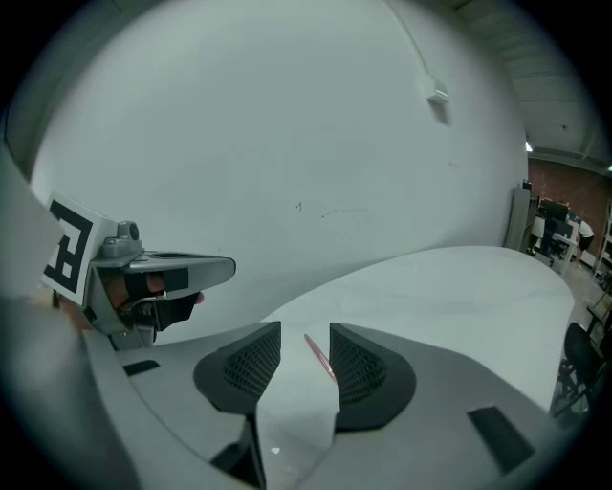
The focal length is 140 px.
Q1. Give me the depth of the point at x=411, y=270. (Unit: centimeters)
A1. 37.0 centimeters.

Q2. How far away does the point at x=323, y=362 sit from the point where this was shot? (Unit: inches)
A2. 8.1 inches.

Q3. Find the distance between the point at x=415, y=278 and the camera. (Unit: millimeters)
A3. 335 millimeters.

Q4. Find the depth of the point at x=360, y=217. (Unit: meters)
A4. 0.381 meters.

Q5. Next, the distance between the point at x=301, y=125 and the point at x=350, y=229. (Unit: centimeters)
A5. 29.2 centimeters.

